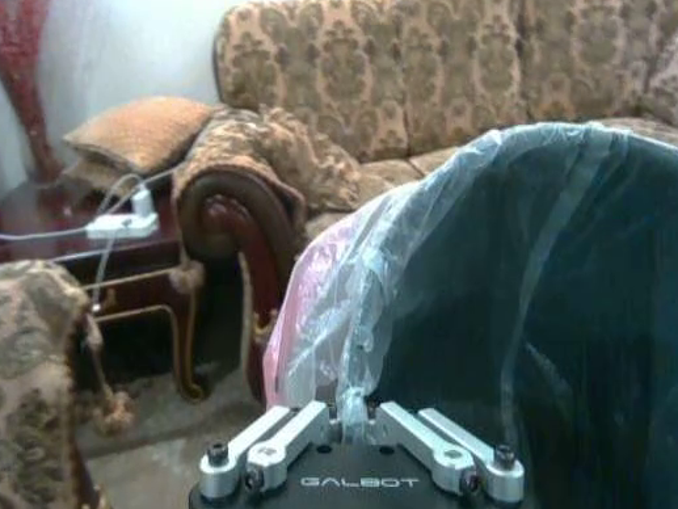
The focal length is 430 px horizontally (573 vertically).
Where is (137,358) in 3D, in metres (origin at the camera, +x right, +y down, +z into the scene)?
(-0.716, 0.276, 1.471)

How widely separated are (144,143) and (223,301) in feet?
1.693

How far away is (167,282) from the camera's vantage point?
1.335 metres

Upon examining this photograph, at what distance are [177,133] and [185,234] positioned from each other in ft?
1.554

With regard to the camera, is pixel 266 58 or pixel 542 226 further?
pixel 266 58

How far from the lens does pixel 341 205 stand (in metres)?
1.394

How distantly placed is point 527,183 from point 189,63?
75.37 inches

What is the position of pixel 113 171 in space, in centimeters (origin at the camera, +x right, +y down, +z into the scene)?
(-82.0, -22.6, 150.7)

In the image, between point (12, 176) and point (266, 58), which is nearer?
point (266, 58)

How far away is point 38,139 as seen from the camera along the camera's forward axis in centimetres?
170.5

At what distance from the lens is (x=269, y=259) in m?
1.279

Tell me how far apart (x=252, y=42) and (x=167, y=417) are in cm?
109.4

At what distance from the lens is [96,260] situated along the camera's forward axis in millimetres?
1282

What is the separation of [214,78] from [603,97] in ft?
5.657

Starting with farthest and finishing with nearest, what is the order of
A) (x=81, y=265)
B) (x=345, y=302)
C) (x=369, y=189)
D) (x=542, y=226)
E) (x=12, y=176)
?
(x=12, y=176) → (x=369, y=189) → (x=81, y=265) → (x=542, y=226) → (x=345, y=302)

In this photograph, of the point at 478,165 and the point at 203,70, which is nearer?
the point at 478,165

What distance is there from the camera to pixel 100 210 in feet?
4.710

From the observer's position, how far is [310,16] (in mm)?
1674

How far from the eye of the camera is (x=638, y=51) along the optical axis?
1861mm

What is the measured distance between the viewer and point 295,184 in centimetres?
139.1

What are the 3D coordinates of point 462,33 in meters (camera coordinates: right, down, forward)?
(0.502, -0.682, 1.769)

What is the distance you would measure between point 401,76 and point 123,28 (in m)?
1.217

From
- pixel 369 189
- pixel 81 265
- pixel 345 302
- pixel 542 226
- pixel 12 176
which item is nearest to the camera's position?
pixel 345 302
